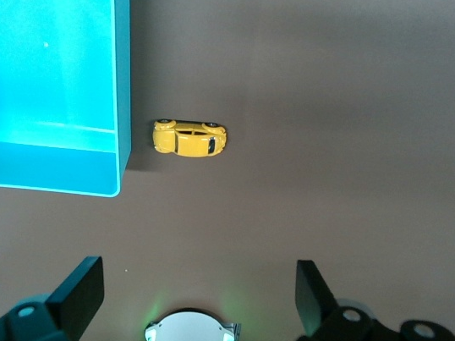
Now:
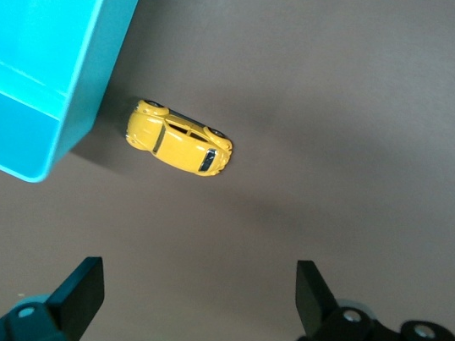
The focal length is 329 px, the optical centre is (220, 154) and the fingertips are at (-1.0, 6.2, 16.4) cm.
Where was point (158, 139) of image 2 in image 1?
[175, 143]
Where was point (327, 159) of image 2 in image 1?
[292, 116]
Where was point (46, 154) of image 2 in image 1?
[114, 177]
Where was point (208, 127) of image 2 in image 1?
[204, 122]
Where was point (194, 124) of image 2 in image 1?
[194, 125]
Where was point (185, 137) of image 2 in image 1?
[191, 136]
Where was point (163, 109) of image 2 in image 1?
[171, 122]
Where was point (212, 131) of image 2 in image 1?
[208, 124]
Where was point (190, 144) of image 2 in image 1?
[196, 139]
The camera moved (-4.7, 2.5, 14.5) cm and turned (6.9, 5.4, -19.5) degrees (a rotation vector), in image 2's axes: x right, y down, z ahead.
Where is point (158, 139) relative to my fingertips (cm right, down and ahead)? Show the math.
Same point in image 1: (175, 143)
Lens distortion: small
Without the rotation = (175, 143) rotated by (-6.9, -5.4, 19.5) degrees = (143, 162)
Shift in y = 162 − 139 = 23 px
Pixels from centre = 162 − 154 = 8 px
Depth = (focal length × move down − pixels from centre × move ahead) ÷ shift = (329 × 2.5 − 8 × 14.5) ÷ 23 = (822.5 − 116) ÷ 23 = 706.5 ÷ 23 = 30.7 cm
Right of the camera = (x − centre x) × depth ÷ focal length = (158 − 220) × 30.7 ÷ 329 = -5.8 cm
Down from the camera = (y − centre y) × depth ÷ focal length = (139 − 154) × 30.7 ÷ 329 = -1.4 cm
Offset = (right, down, depth) − fingertips = (-5.8, -1.4, 30.7) − (-1.0, 6.2, 16.4) = (-4.8, -7.6, 14.3) cm
Between the fingers? no
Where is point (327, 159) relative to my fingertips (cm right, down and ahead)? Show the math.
Same point in image 1: (292, 116)
Lens distortion: small
Without the rotation = (292, 116) rotated by (-6.9, -5.4, 19.5) degrees = (262, 176)
Shift in x = 262 − 327 = -65 px
Pixels from centre = 262 − 220 = 42 px
Depth = (focal length × move right − pixels from centre × move ahead) ÷ shift = (329 × (-4.7) − 42 × 14.5) ÷ (-65) = (-1546.3 − 609) ÷ (-65) = -2155.3 ÷ (-65) = 33.2 cm
Right of the camera = (x − centre x) × depth ÷ focal length = (327 − 220) × 33.2 ÷ 329 = 10.8 cm
Down from the camera = (y − centre y) × depth ÷ focal length = (159 − 154) × 33.2 ÷ 329 = 0.5 cm
Offset = (right, down, depth) − fingertips = (10.8, 0.5, 33.2) − (-1.0, 6.2, 16.4) = (11.8, -5.7, 16.8) cm
Between the fingers? no
